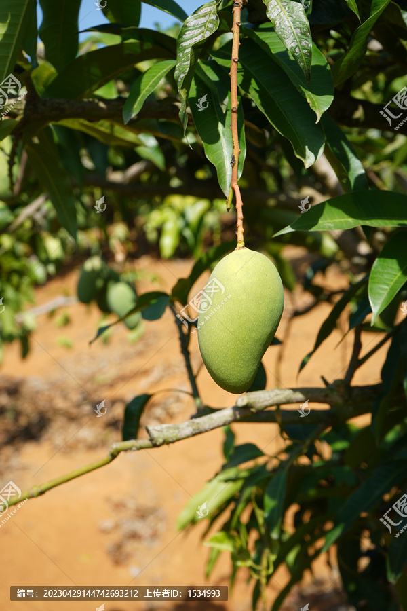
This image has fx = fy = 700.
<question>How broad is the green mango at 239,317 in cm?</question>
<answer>5.8 cm</answer>
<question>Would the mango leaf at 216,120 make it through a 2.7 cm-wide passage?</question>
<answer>No</answer>
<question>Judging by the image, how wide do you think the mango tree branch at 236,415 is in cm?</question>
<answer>1.3 cm</answer>
